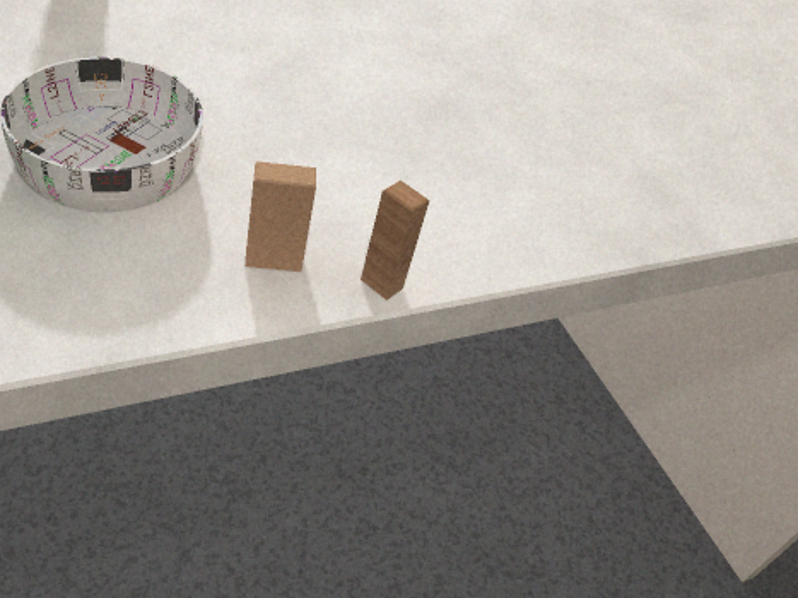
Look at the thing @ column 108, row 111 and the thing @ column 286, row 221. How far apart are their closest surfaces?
4.6 centimeters

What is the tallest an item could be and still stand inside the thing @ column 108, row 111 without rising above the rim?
2.7 centimeters

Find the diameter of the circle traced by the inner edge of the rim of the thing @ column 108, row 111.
9.2 centimeters

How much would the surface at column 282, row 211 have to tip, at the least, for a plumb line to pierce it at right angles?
90°

